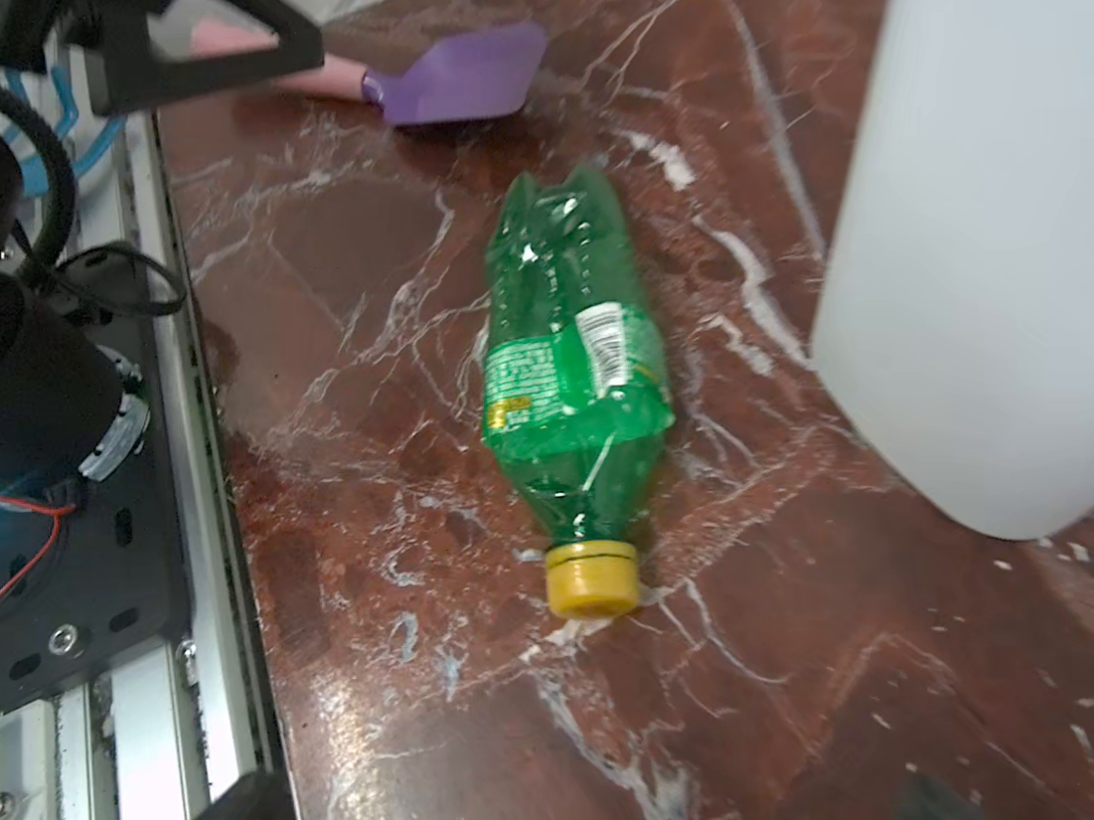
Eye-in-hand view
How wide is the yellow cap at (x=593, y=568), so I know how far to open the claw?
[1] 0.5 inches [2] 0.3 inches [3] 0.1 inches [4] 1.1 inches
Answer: 4
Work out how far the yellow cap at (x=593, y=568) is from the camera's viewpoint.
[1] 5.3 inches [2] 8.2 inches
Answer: 2
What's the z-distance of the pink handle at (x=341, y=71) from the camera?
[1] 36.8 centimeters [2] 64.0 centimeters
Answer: 1
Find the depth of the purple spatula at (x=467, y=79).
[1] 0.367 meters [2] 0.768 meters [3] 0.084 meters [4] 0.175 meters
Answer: 1
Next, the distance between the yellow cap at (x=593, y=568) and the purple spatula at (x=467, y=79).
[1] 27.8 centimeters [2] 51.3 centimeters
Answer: 1
